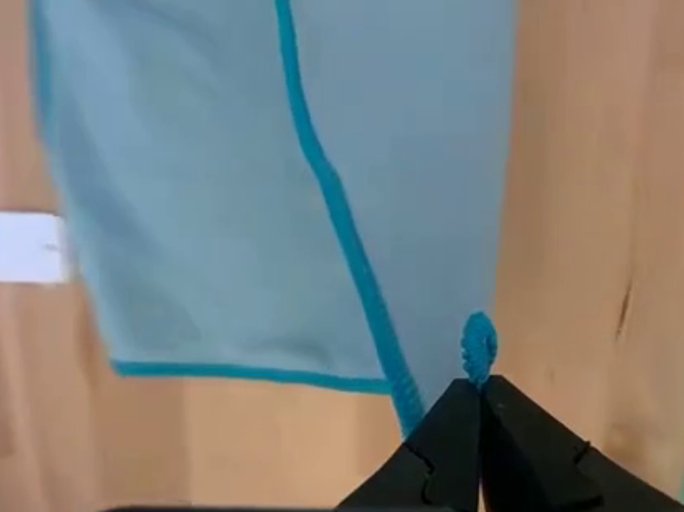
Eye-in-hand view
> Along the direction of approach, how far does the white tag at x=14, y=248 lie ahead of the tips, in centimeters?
Approx. 16.6 centimetres
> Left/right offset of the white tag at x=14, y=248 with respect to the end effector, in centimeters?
Left by 21.9 centimetres
